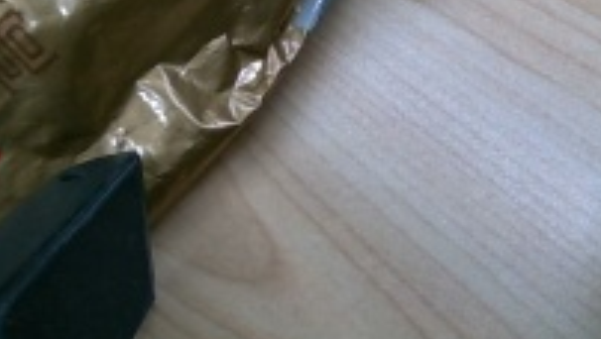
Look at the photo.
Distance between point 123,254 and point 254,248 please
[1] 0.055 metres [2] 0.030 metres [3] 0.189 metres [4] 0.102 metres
2
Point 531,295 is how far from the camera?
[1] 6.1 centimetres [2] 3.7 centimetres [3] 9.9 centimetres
3
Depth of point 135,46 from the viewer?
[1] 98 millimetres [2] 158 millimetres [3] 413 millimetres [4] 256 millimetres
1
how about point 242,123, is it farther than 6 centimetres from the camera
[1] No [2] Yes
2
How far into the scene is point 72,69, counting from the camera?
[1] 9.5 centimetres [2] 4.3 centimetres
1
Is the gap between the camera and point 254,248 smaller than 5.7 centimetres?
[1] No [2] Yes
1
